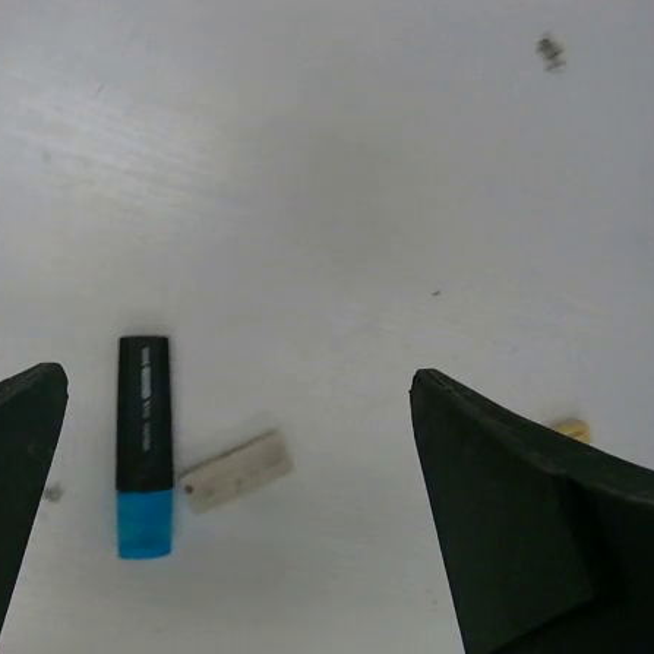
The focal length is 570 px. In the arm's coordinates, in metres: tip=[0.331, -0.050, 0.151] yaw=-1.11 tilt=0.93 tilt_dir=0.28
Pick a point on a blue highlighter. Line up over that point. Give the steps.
Blue highlighter: at (142, 398)
Going straight down, the gripper lands at: (180, 351)
Offset right in the image ~ -0.018 m
Offset up in the image ~ -0.021 m
Image right, in the arm's axes = (cos(yaw), sin(yaw)) = (cos(-1.11), sin(-1.11)) = (0.445, -0.896)
Image up, in the arm's axes = (-sin(yaw), cos(yaw)) = (0.896, 0.445)
Move = offset right * image right + offset up * image up = -0.018 * (0.445, -0.896) + (-0.021) * (0.896, 0.445) = (-0.027, 0.007) m
Target = tip + move = (0.331, -0.050) + (-0.027, 0.007) = (0.304, -0.043) m
Length of the move = sqrt((-0.027)**2 + 0.007**2) = 0.028 m
Lined up before the move (within 0.02 m)? 0.028 >= 0.02, so no
